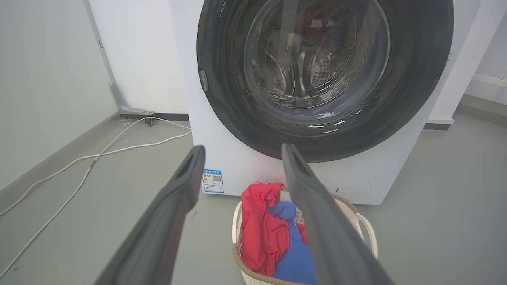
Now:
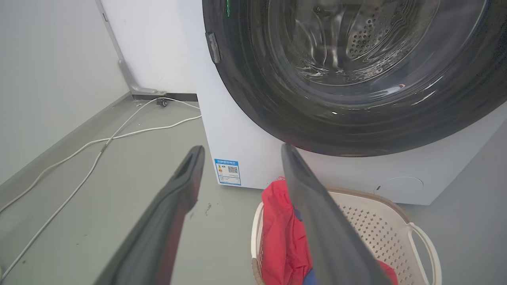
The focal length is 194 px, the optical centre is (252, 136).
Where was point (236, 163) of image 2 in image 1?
[219, 172]
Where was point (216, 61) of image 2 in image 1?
[205, 90]
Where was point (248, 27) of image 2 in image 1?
[230, 66]
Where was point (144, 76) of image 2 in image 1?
[133, 98]
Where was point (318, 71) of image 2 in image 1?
[287, 97]
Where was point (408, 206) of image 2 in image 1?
[364, 206]
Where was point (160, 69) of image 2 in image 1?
[149, 91]
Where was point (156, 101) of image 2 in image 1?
[144, 120]
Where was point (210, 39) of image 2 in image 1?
[201, 74]
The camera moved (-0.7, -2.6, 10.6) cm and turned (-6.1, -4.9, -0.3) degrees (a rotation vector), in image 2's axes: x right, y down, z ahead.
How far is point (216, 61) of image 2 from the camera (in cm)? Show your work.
Match in image 1: (205, 90)
Lens distortion: small
Without the rotation = (205, 90) rotated by (6.1, 4.9, 0.3) degrees = (221, 68)
Disparity in y = 68 − 61 = 7 px, too small to triangulate
Depth ≈ 33.0 cm
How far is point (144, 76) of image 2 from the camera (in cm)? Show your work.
Match in image 1: (133, 98)
Lens distortion: small
Without the rotation = (133, 98) rotated by (6.1, 4.9, 0.3) degrees = (152, 78)
Disparity in x = 152 − 144 = 8 px, too small to triangulate
Depth ≈ 108.7 cm
